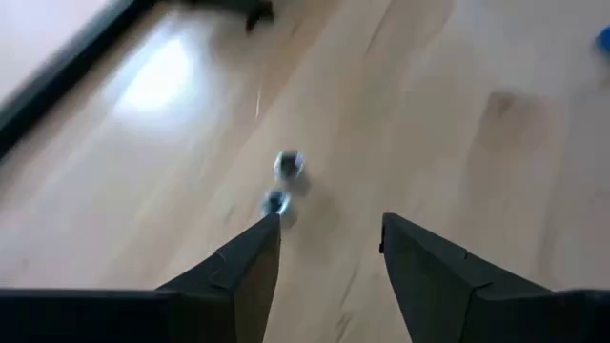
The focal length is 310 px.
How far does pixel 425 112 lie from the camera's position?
19.7cm

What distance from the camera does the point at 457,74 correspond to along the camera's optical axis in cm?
20.6

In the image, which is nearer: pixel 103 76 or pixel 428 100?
pixel 428 100

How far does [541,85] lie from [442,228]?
0.12m

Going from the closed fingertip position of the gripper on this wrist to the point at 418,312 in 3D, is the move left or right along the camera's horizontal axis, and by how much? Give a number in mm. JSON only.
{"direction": "right", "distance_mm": 19}

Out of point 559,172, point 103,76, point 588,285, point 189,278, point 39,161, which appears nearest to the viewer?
point 189,278

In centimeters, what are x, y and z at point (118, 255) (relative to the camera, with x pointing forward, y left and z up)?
(18.9, 11.6, -5.1)

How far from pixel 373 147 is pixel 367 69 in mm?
66

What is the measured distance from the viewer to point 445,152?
0.18 meters

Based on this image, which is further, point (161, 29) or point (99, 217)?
point (161, 29)

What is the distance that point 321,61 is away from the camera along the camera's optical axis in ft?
0.77

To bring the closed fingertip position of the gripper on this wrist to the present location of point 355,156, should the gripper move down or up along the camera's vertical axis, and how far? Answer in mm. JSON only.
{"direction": "up", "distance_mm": 30}

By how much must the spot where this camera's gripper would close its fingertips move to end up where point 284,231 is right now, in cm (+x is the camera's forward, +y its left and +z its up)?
(6.8, 2.3, -1.4)

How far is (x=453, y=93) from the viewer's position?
0.655 ft

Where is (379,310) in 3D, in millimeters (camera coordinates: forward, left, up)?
(150, -36, -67)

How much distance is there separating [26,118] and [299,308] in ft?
0.91

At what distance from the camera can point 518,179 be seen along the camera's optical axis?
167mm

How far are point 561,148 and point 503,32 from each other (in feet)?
0.32

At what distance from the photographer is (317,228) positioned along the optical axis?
175mm

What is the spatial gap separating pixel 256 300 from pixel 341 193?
11.5cm

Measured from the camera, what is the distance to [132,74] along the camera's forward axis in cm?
26.7

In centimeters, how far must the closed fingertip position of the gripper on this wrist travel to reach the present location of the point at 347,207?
6.9

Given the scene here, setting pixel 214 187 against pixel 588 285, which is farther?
pixel 214 187

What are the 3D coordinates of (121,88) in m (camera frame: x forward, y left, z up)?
(0.261, 0.158, 0.073)

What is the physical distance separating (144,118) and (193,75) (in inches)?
2.05

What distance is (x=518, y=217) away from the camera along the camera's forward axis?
0.520ft

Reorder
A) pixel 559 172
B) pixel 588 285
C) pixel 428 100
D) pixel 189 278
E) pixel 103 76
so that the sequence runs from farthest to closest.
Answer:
1. pixel 103 76
2. pixel 428 100
3. pixel 559 172
4. pixel 588 285
5. pixel 189 278
